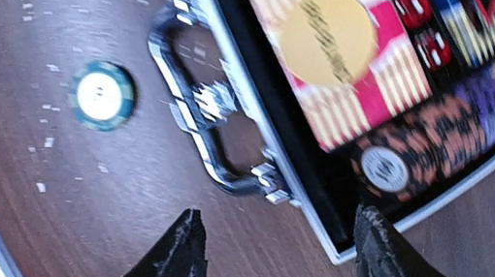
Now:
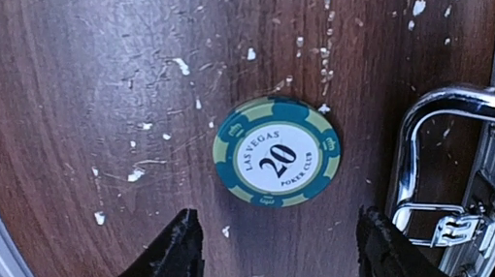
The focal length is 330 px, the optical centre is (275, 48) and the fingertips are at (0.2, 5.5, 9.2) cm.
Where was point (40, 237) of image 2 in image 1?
[15, 224]
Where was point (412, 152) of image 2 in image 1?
[170, 55]
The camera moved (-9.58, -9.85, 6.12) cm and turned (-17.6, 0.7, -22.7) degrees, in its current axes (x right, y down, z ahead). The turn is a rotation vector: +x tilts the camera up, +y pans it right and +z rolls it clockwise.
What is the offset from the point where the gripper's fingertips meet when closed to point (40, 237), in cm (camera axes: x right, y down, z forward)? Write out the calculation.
Same point in image 1: (15, 224)
Lens distortion: too large to triangulate
Estimated depth: about 11.2 cm
Right of the camera: about -11.4 cm
Down from the camera: about 9.1 cm
Offset = (right, down, depth) - fingertips = (-11.4, 9.1, 11.2) - (0.2, 5.5, 9.2) = (-11.6, 3.6, 2.0) cm
Between the fingers? no
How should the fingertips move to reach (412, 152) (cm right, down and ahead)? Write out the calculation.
Same point in image 1: (170, 55)
Lens distortion: too large to triangulate
Estimated depth: about 9.8 cm
Right of the camera: about 4.5 cm
Down from the camera: about 3.4 cm
Offset = (right, down, depth) - fingertips = (4.5, 3.4, 9.8) - (0.2, 5.5, 9.2) = (4.3, -2.1, 0.6) cm
Between the fingers? maybe
